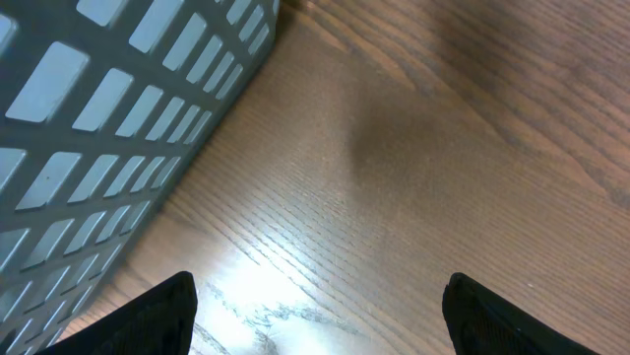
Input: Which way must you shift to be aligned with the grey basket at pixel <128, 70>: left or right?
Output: left
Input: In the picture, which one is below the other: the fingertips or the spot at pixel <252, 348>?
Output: the spot at pixel <252, 348>
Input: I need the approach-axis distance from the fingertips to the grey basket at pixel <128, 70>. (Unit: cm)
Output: 5.4
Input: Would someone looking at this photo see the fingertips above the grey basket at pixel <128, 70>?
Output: no
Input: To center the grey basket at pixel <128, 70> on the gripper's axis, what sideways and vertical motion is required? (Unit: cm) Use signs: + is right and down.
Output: -7.0, -5.6
